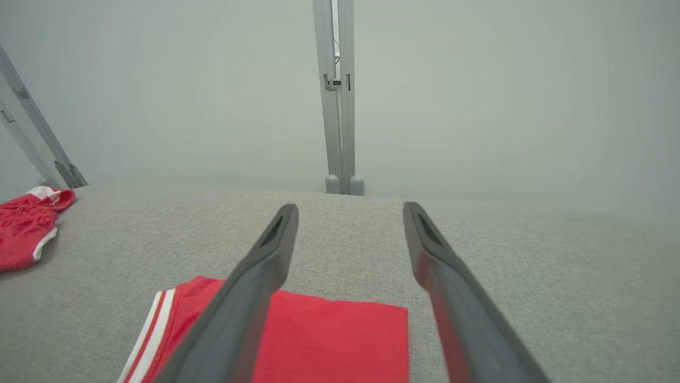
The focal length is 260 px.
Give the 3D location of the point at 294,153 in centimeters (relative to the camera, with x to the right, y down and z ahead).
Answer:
(-12.5, -10.3, 72.1)

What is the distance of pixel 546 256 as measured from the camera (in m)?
0.31

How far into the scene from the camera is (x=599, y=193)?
0.61 metres

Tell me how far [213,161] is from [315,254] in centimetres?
61.3

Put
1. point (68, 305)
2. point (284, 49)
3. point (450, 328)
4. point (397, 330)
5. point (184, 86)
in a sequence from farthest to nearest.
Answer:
point (184, 86)
point (284, 49)
point (68, 305)
point (397, 330)
point (450, 328)

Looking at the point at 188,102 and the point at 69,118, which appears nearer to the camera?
the point at 188,102

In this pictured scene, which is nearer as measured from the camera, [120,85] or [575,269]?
[575,269]

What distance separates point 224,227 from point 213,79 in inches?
18.12

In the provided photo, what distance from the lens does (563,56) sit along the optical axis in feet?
1.59

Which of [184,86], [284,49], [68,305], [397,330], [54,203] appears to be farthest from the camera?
[184,86]

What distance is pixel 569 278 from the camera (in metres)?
0.28

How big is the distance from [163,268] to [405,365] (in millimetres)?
282

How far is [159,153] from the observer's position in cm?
81.2

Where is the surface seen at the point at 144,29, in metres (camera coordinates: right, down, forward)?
(-0.468, -0.390, 0.608)

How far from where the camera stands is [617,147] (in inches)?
21.66

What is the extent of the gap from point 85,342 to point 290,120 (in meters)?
0.55

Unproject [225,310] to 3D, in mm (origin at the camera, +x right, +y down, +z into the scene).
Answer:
(-28, 29, 64)

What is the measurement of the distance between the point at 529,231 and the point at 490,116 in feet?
1.06

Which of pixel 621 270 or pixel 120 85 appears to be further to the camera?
pixel 120 85

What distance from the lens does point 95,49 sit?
65.8 cm

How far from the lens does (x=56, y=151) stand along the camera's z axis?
870 mm

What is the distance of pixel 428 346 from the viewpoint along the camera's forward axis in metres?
0.22

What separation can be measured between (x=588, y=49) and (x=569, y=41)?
0.04 meters
